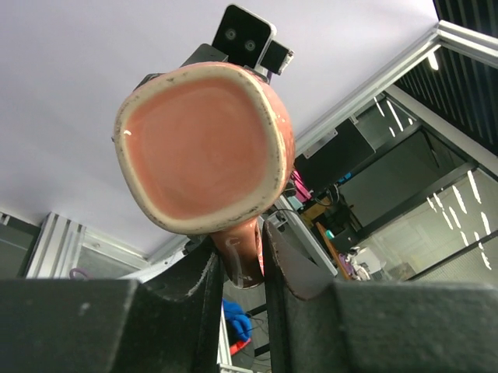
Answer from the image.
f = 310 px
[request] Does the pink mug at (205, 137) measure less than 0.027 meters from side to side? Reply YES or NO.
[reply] NO
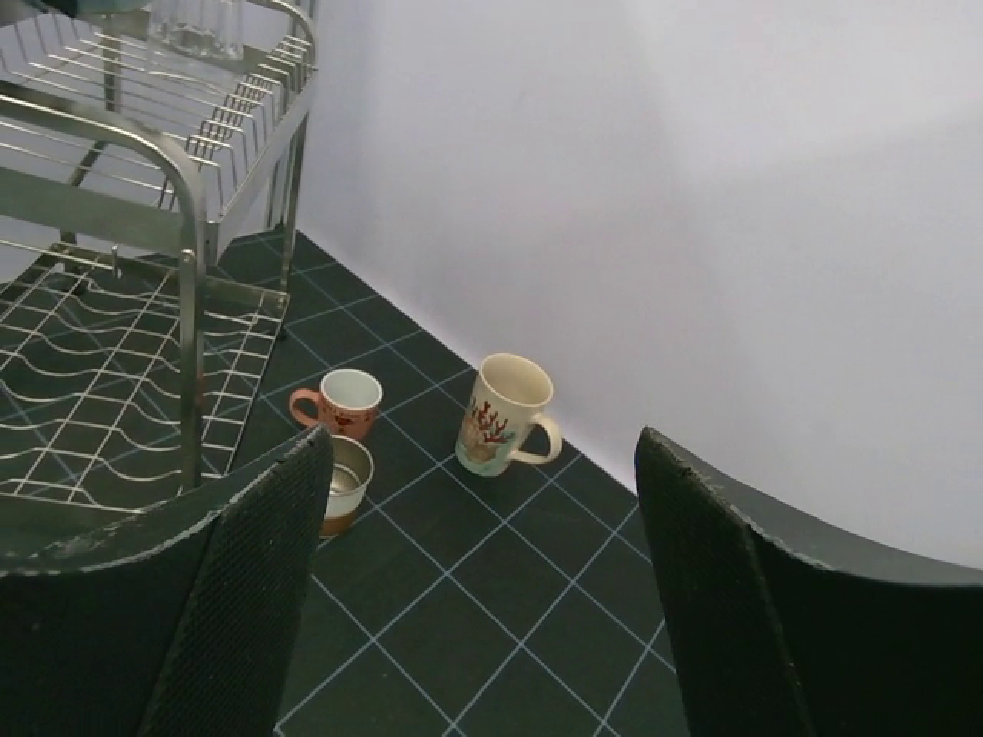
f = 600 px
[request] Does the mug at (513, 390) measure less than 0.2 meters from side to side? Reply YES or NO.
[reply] YES
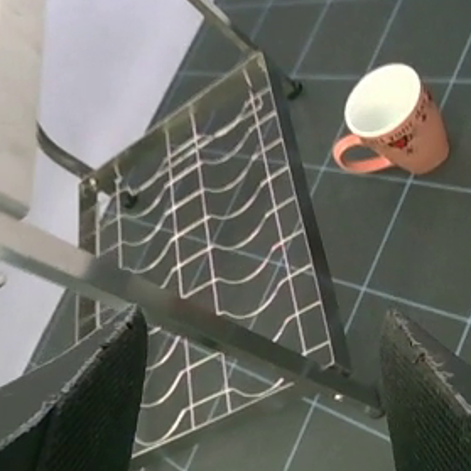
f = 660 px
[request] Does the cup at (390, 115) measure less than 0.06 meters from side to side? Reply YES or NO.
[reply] NO
